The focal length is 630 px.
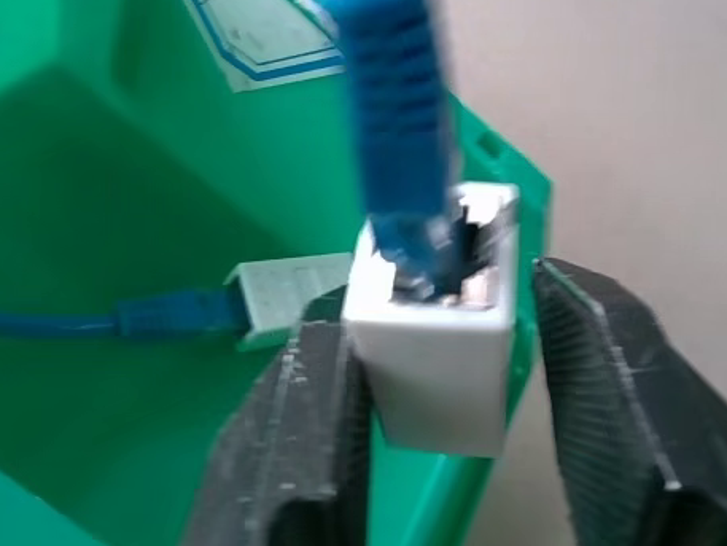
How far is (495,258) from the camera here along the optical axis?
0.076 metres

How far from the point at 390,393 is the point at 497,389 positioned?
0.014 meters

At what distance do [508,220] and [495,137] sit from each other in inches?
3.13

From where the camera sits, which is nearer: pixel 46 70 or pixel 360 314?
pixel 360 314

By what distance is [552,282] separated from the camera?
0.088 metres

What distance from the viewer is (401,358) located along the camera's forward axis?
0.257 ft

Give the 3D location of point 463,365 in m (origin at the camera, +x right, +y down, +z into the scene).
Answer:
(0.013, 0.011, 0.078)

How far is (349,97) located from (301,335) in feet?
0.104

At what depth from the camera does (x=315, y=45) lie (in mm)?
154

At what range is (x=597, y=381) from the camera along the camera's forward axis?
0.071 meters

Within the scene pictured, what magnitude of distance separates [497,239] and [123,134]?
154mm

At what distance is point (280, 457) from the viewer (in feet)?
0.206

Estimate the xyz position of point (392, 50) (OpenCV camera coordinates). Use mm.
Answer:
(3, -21, 59)

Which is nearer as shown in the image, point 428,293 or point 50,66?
point 428,293

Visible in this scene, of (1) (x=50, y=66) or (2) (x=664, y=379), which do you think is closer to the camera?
(2) (x=664, y=379)

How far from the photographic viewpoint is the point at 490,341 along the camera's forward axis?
7.4 centimetres

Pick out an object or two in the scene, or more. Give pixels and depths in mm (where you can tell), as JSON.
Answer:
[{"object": "white coupler", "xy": [438, 346], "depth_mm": 76}, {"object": "blue cable", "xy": [390, 54]}]

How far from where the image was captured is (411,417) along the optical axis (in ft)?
0.289
